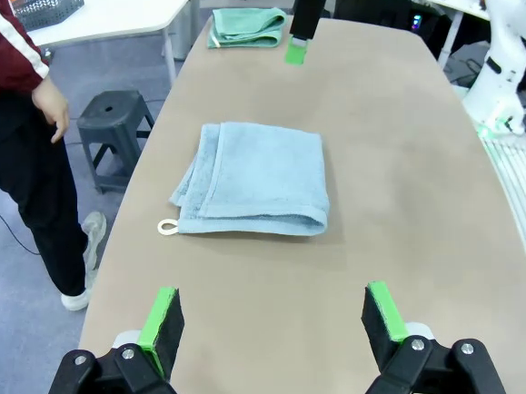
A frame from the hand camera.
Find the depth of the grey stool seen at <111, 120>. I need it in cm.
Approximately 123 centimetres
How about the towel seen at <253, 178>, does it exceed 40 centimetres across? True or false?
False
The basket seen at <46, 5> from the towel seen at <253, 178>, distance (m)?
Approximately 1.14 metres
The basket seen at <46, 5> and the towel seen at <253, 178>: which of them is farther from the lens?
The basket
